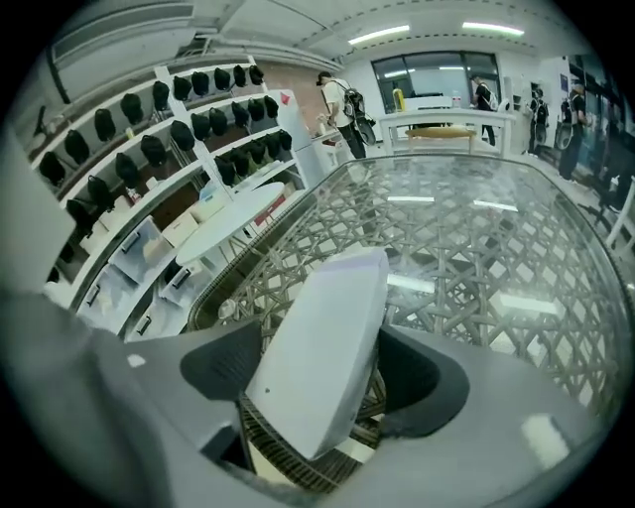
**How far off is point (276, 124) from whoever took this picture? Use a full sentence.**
Point (276, 124) has a depth from the camera of 136.1 cm.

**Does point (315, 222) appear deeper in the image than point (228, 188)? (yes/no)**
No.

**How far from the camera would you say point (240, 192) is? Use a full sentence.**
The photo places point (240, 192) at a depth of 124.0 cm.

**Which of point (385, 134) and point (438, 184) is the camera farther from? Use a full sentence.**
Depth comparison of point (385, 134) and point (438, 184): the farther is point (385, 134).

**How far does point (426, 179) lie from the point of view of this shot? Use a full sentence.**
The z-distance from the camera to point (426, 179) is 24.7 cm.

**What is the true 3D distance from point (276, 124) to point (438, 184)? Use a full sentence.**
Point (438, 184) lies at a distance from point (276, 124) of about 188.9 cm.

